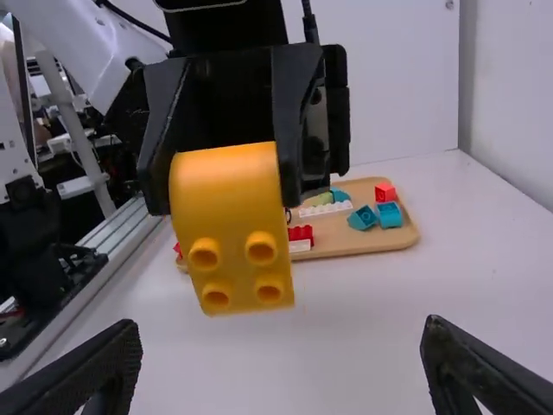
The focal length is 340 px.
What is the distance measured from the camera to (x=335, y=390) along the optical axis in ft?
0.986

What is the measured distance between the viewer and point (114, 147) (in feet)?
5.814

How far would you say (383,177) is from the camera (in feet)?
2.282

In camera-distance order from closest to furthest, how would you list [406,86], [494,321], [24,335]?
[494,321] < [24,335] < [406,86]

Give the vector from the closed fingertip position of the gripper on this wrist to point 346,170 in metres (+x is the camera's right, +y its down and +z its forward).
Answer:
(0.035, -0.056, 0.083)

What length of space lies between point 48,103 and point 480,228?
118.8cm

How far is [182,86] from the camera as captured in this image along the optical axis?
0.124 metres

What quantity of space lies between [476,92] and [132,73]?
2.378ft

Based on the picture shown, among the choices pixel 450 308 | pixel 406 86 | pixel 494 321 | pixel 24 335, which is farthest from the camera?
pixel 406 86

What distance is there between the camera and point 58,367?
0.066 metres

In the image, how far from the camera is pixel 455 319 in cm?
34.6

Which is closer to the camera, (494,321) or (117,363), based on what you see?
(117,363)

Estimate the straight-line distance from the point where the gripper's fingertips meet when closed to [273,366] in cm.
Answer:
27.2

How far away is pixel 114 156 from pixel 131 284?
1470mm

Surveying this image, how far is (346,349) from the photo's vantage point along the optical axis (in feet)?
1.111

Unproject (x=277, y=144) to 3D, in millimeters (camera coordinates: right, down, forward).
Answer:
(0, -18, 92)

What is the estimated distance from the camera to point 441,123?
2.546 ft

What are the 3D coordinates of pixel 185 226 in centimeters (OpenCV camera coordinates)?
(-2.5, 0.4, 9.3)

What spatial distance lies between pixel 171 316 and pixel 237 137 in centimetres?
34.8

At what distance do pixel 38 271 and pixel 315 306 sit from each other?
0.346m

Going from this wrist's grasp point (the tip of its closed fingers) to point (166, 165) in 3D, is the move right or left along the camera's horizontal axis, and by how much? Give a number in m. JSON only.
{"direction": "left", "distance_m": 0.032}

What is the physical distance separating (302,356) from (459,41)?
712 mm

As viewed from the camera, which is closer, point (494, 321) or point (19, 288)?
point (494, 321)

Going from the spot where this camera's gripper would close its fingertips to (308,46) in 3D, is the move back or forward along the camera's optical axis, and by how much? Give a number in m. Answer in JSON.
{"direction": "forward", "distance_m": 0.042}

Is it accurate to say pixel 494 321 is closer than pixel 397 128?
Yes

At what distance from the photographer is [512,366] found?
0.210ft

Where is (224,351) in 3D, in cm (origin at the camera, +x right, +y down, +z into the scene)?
(-5.8, 15.2, 36.8)
